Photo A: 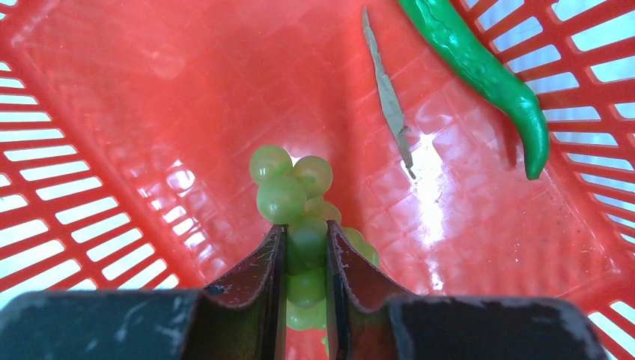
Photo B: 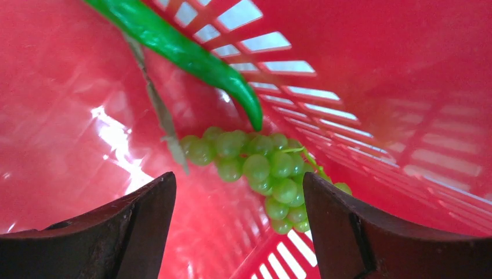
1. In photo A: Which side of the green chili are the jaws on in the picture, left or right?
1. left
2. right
1
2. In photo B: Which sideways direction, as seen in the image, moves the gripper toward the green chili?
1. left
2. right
1
